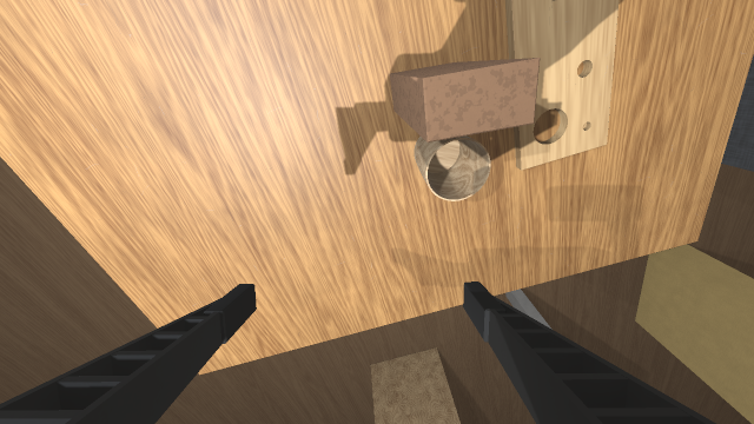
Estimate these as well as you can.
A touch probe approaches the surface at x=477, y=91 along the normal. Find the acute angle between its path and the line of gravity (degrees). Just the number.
0
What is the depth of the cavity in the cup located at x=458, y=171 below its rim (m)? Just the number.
0.06
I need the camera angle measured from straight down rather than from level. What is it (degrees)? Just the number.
27
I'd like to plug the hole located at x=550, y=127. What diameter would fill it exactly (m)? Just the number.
0.03
